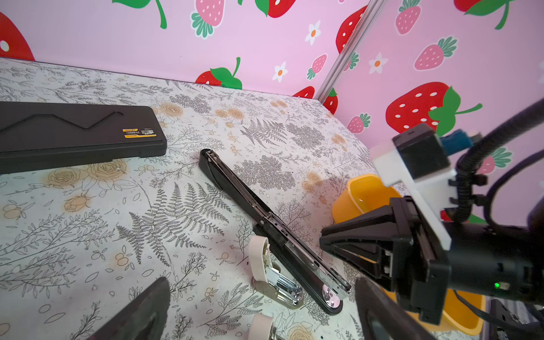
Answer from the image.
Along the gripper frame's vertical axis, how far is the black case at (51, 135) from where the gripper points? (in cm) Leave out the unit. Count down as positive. -3.1
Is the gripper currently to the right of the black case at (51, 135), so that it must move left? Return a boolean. True
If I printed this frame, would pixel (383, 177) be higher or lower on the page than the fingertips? Higher
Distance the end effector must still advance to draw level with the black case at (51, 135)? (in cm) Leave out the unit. 16.2
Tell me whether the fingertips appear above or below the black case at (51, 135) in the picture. Below
